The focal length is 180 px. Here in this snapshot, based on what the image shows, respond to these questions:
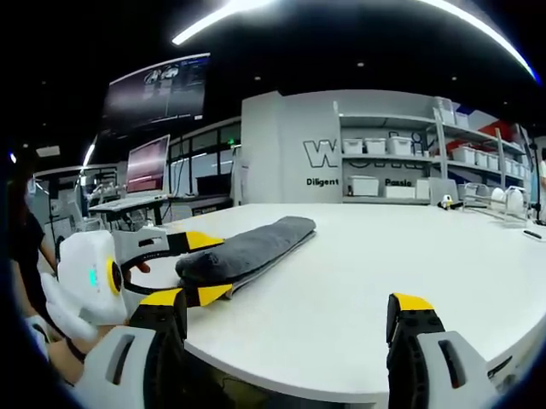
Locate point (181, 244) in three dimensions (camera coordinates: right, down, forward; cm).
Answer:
(-10.9, 3.2, 16.6)

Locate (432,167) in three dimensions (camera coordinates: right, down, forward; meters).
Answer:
(2.421, -0.756, 2.122)

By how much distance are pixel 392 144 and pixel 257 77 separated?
7.252 ft

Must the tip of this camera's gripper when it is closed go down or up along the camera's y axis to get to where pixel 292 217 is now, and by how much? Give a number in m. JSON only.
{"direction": "up", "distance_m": 0.044}

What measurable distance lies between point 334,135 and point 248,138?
1479mm

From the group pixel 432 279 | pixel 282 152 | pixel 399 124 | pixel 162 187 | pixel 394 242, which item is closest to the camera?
pixel 432 279

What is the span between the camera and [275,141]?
2799 millimetres

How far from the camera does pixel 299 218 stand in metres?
0.508

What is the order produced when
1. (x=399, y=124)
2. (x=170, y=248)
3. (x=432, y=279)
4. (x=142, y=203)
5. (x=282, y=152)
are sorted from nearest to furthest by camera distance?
(x=170, y=248), (x=432, y=279), (x=142, y=203), (x=399, y=124), (x=282, y=152)

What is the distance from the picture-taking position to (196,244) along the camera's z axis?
0.177 meters

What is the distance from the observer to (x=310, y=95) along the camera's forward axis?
268.8cm

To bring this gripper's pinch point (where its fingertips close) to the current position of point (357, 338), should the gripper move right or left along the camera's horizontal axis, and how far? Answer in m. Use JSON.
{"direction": "right", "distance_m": 0.058}

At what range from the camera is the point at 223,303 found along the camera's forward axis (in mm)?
195

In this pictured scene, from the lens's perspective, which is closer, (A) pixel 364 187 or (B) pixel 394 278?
(B) pixel 394 278

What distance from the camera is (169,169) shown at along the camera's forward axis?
14.779 ft

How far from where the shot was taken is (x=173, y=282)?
233 millimetres

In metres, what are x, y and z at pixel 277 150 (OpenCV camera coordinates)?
(-0.108, -1.037, 2.817)

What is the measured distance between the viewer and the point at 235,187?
280.7 centimetres

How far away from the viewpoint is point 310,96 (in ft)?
8.852

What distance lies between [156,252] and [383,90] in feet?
11.712

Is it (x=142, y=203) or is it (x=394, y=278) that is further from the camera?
(x=142, y=203)

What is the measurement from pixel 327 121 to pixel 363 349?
3.143 m

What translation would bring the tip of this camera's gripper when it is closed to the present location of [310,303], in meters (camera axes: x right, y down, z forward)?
(0.021, 0.052, 0.067)

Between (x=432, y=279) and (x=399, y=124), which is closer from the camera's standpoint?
(x=432, y=279)

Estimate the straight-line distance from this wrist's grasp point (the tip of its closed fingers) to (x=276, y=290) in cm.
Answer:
11.4

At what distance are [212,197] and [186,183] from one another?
2359 millimetres

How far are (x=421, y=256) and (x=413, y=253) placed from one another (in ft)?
0.077
